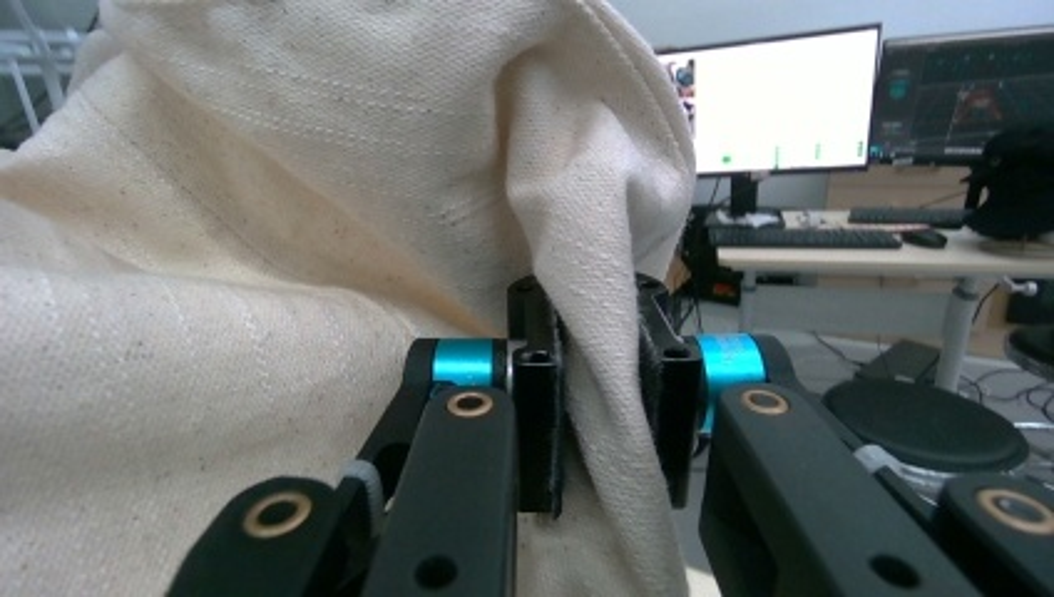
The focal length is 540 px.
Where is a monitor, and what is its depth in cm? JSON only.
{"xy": [963, 85], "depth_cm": 138.2}
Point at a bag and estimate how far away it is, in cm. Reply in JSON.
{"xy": [1012, 172], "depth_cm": 116.2}
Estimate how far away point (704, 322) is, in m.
2.667
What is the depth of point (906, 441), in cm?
93.2
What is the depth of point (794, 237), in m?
1.361
